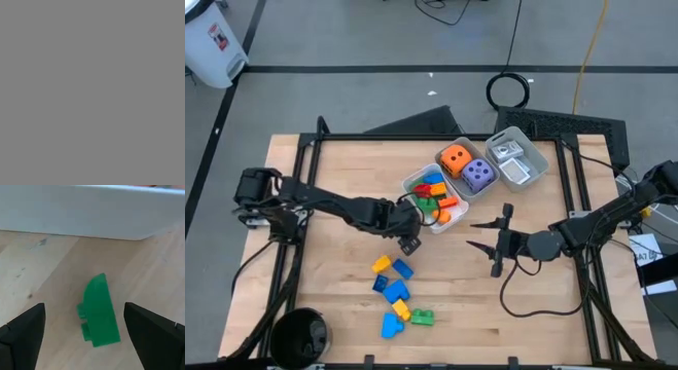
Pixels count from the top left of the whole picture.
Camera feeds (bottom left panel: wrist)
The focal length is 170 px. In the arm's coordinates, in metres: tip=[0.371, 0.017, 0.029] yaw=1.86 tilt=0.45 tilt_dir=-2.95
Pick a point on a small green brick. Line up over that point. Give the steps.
Small green brick: at (100, 311)
Going straight down, the gripper lands at: (80, 306)
Gap right in the picture ≈ 0.012 m
Gap up in the picture ≈ -0.002 m
Picture right, in the arm's axes = (cos(yaw), sin(yaw)) = (cos(1.86), sin(1.86)) = (-0.285, 0.958)
Picture up, in the arm's axes = (-sin(yaw), cos(yaw)) = (-0.958, -0.285)
Move = gap right × picture right + gap up × picture up = 0.012 × (-0.285, 0.958) + (-0.002) × (-0.958, -0.285) = (-0.002, 0.012) m
Target = tip + move = (0.371, 0.017) + (-0.002, 0.012) = (0.369, 0.029) m
Length of the move = √((-0.002)² + 0.012²) = 0.012 m
Lined up to begin with (within 0.02 m)? 0.012 < 0.02, so yes
